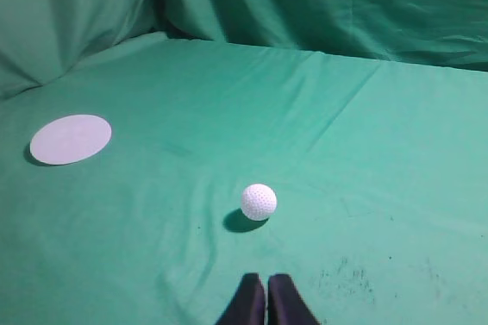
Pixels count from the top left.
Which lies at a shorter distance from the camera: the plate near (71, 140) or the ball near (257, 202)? ball
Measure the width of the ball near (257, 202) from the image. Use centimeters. 3.9
